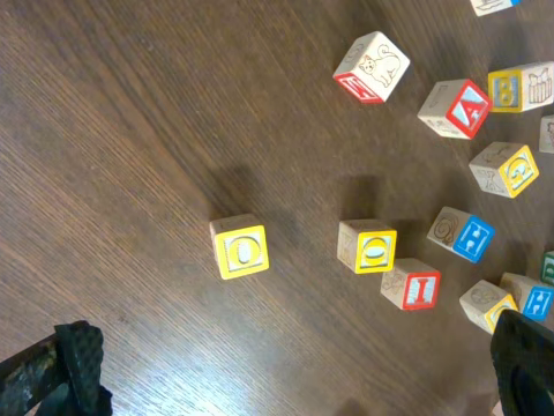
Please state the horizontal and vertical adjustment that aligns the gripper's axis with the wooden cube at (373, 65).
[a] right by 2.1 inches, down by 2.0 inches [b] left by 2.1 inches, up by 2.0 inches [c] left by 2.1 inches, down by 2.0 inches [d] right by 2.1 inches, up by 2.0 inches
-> d
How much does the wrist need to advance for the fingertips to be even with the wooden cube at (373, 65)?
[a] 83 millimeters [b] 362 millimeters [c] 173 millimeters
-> c
